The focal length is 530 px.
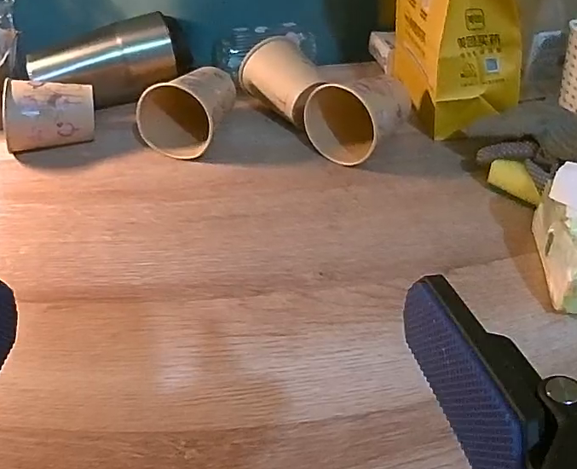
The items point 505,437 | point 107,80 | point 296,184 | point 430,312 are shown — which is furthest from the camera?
point 107,80

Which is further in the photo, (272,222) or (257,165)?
(257,165)

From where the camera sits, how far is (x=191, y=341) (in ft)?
1.015

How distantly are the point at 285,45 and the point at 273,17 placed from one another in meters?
0.096

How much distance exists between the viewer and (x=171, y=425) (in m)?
0.266

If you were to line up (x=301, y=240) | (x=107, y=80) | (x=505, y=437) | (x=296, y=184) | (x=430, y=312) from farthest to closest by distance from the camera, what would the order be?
(x=107, y=80), (x=296, y=184), (x=301, y=240), (x=430, y=312), (x=505, y=437)

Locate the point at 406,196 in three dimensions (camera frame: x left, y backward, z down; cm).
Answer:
(-9.7, -42.3, -2.9)

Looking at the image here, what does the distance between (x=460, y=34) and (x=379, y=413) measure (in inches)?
12.78

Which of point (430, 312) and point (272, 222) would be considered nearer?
point (430, 312)

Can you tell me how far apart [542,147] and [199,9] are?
39.6cm

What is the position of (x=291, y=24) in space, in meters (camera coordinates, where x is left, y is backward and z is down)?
(-0.007, -0.574, -0.241)

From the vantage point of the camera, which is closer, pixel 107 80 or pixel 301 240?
pixel 301 240

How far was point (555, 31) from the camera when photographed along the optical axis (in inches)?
17.48

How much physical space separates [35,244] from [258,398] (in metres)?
0.205

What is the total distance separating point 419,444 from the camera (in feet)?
0.859

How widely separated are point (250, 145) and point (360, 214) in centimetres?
13.2

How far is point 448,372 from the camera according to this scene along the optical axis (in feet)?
0.336

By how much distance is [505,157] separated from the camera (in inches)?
16.25

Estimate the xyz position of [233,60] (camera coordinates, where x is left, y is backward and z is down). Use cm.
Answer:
(5.8, -54.4, -18.8)

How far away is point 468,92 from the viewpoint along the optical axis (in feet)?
1.499

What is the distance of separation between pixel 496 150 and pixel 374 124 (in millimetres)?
110

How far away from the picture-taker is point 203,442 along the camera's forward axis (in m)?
0.260

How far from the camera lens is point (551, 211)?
0.339 metres
